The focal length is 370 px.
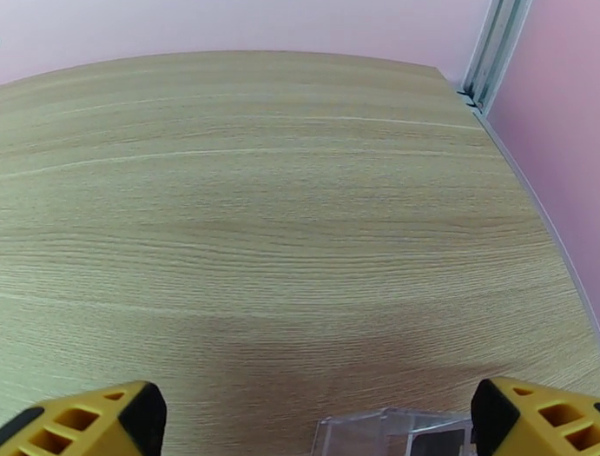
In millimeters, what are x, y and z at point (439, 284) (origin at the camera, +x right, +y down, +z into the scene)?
(85, 35, 210)

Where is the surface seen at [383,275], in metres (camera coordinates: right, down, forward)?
(0.049, 0.028, 0.211)

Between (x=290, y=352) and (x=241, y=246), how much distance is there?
0.232 feet

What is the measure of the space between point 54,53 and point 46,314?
369 millimetres

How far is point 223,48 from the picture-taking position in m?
0.389

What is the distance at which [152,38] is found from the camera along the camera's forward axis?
0.364 m

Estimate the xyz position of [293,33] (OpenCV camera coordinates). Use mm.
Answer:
(-10, -228, 386)

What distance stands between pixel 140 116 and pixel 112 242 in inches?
5.52

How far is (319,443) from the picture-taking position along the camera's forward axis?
0.147m

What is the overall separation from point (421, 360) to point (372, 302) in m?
0.043

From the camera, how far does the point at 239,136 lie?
28.2 cm

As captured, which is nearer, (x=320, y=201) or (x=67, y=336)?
(x=67, y=336)

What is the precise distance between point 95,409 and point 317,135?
259 millimetres

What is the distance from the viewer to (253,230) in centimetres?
22.3

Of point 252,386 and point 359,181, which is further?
point 359,181

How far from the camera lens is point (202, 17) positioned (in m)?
0.356

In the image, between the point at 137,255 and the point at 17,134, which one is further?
the point at 17,134

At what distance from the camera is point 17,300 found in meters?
0.169

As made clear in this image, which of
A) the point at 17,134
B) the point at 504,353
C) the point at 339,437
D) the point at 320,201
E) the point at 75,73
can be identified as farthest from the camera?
the point at 75,73

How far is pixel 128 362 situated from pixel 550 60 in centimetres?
46.1

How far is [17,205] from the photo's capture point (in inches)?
8.46

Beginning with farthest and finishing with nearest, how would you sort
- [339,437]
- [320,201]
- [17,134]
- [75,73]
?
[75,73], [17,134], [320,201], [339,437]

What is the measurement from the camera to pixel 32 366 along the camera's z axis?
0.146 metres
